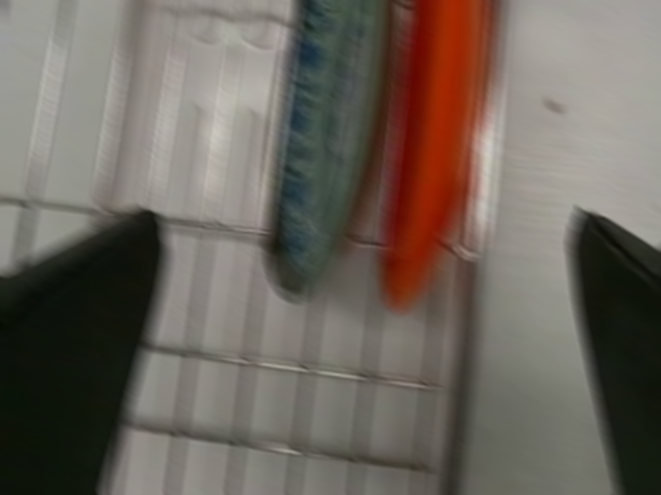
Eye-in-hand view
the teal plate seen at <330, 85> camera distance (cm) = 32
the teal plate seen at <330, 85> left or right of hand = left
